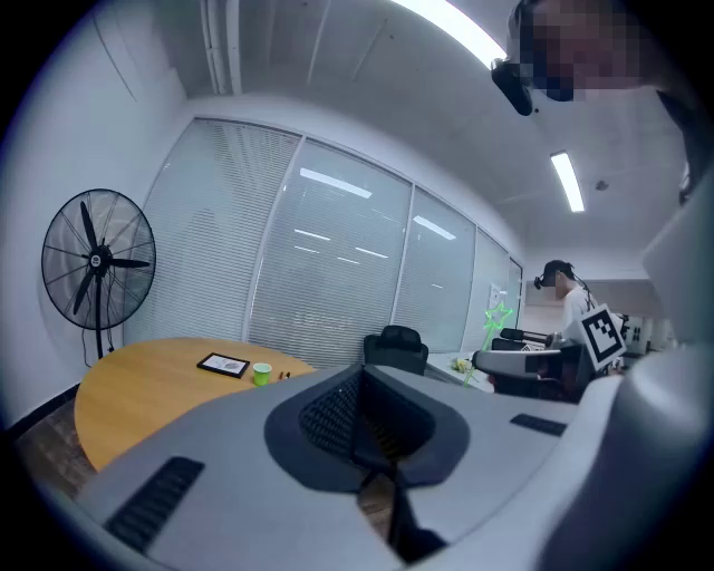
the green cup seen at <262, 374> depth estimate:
55cm
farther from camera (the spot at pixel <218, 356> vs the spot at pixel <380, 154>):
the spot at pixel <380, 154>
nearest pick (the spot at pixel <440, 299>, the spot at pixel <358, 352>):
the spot at pixel <358, 352>
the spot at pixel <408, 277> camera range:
147cm
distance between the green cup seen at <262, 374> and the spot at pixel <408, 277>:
130cm
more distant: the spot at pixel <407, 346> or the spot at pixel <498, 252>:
the spot at pixel <498, 252>
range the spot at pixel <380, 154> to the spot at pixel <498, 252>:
226cm
